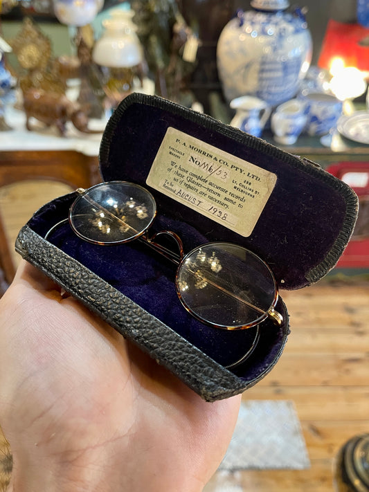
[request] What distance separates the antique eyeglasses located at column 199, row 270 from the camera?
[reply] 24.6 centimetres
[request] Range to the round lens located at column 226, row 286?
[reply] 24.3 centimetres
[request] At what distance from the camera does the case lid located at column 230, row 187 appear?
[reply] 23.4 centimetres
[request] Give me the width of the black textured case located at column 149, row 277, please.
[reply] 15.2 centimetres
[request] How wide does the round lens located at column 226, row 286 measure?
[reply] 4.1 centimetres
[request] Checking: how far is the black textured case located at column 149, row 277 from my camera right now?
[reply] 24.8 centimetres
